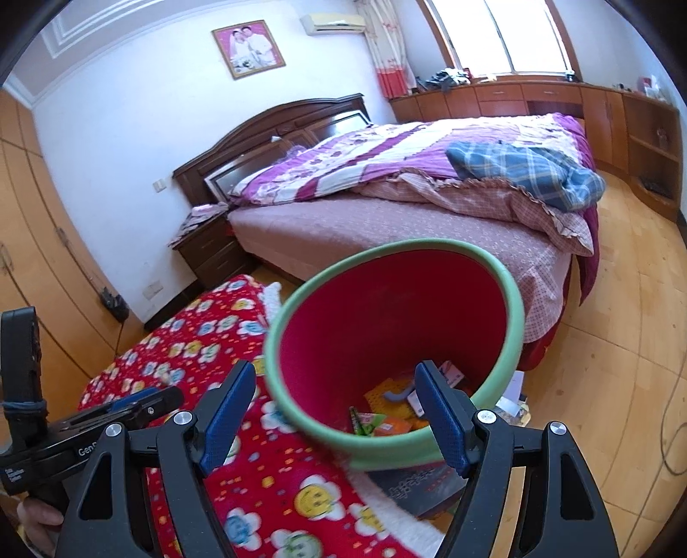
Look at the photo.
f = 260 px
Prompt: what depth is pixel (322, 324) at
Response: I'd estimate 33.1 cm.

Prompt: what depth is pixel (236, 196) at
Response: I'd estimate 167.6 cm.

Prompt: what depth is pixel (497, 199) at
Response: I'd estimate 43.3 cm.

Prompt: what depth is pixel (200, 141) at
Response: I'd estimate 166.1 cm.

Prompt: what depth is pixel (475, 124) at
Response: I'd estimate 120.9 cm.

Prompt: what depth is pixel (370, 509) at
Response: I'd estimate 15.9 cm.

